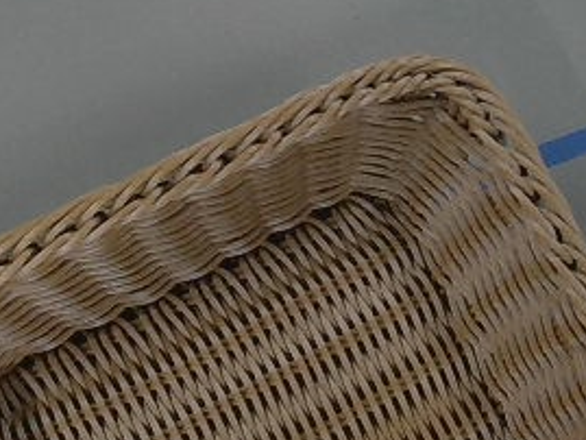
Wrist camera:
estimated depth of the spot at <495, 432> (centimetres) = 38.5
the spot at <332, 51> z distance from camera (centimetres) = 41.4
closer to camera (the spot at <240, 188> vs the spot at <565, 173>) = spot at <240, 188>
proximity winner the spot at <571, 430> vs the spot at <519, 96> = spot at <571, 430>
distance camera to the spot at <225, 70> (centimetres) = 40.9
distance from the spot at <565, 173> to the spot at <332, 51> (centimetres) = 10.7
